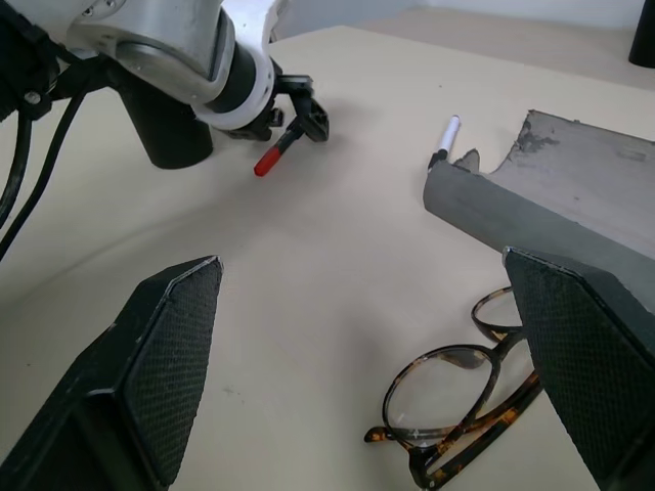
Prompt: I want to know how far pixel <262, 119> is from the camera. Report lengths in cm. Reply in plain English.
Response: Depth: 31.0 centimeters.

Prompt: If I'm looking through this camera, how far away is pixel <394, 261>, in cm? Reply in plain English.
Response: It's roughly 26.1 centimeters from the lens.

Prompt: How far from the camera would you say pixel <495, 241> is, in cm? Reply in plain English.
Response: Approximately 26.1 centimeters.

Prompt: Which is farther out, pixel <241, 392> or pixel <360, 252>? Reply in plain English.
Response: Pixel <360, 252> is further.

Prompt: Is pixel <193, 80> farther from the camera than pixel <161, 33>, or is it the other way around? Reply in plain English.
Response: Pixel <193, 80> is further.

